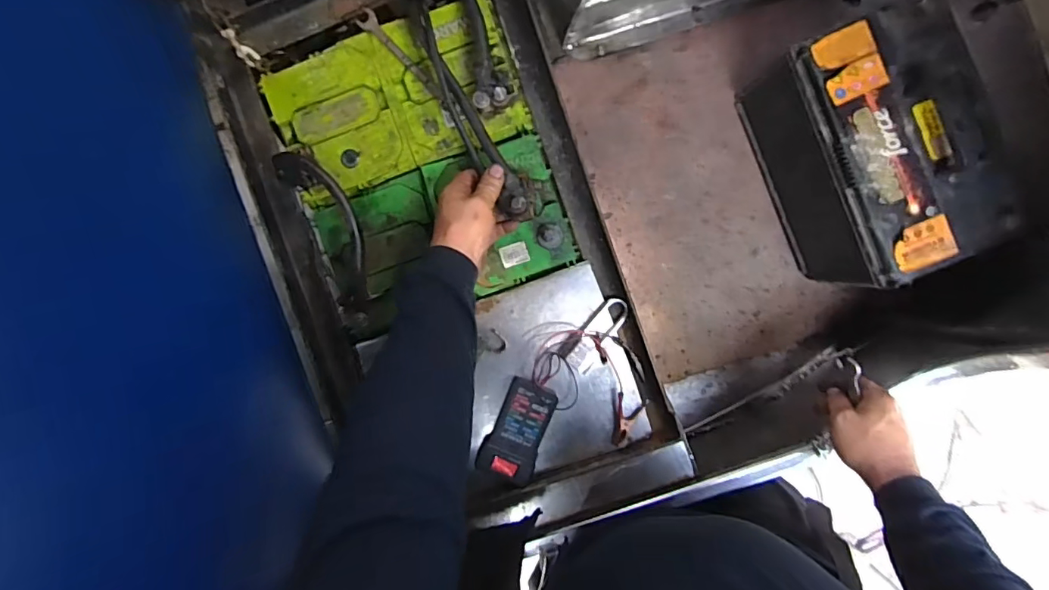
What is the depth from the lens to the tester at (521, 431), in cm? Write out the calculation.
Opposite edges: (538, 384), (500, 477)
Physical span across the view ≈ 12.4 cm
Apparent span = √((538 - 500)² + (477 - 384)²) = 100 px
Focal length ≈ 510 px
Depth = focal length × physical span / apparent span = 510 × 12.4 / 100 = 63.2 cm
